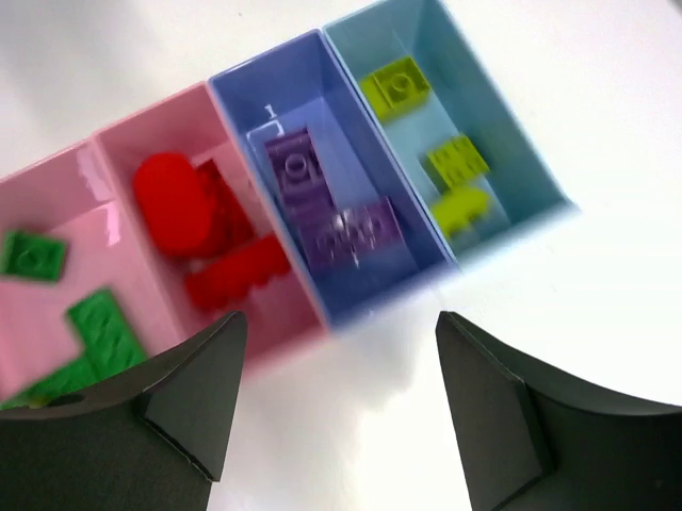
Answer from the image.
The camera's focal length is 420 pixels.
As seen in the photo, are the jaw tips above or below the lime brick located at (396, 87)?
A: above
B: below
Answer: B
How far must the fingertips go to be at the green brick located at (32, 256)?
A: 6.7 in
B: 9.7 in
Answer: B
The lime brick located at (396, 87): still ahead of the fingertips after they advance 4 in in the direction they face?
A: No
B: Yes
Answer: B
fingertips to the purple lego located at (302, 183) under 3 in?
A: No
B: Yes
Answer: A
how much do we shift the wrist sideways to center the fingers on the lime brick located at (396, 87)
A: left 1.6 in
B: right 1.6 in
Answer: B
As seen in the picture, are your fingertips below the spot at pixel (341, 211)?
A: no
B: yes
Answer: B
